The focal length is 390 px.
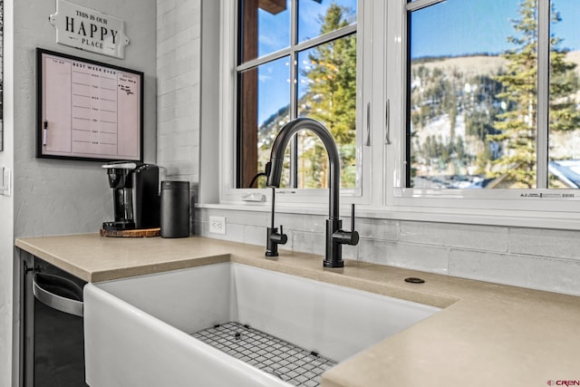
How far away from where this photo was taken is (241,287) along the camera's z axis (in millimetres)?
1319

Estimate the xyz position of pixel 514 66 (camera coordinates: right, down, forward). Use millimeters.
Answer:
(592, -335, 1037)

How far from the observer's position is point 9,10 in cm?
172

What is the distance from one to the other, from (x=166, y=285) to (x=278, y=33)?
46.6 inches

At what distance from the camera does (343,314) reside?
1020 millimetres

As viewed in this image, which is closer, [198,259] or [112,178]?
[198,259]

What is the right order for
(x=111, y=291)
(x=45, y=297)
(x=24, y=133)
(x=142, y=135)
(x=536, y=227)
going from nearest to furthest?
1. (x=536, y=227)
2. (x=111, y=291)
3. (x=45, y=297)
4. (x=24, y=133)
5. (x=142, y=135)

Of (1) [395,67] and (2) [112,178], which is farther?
(2) [112,178]

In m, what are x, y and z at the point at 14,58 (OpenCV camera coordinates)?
(-1.19, -0.58, 1.69)

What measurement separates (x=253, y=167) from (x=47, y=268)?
3.14 feet

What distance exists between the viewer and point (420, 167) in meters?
1.22

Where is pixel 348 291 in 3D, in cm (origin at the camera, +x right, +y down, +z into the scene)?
(15, 25, 102)

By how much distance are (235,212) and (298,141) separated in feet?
1.34

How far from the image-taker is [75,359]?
1283 millimetres

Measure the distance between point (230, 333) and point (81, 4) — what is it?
1.70 meters

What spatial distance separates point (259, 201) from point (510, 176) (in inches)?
39.0

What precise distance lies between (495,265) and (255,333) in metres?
0.72

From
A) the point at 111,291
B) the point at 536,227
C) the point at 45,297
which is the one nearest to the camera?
the point at 536,227

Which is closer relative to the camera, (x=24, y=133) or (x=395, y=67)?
(x=395, y=67)

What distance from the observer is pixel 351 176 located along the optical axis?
141cm

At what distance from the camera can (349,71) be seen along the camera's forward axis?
1436 mm

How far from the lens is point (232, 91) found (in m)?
1.94

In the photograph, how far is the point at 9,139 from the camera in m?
1.72
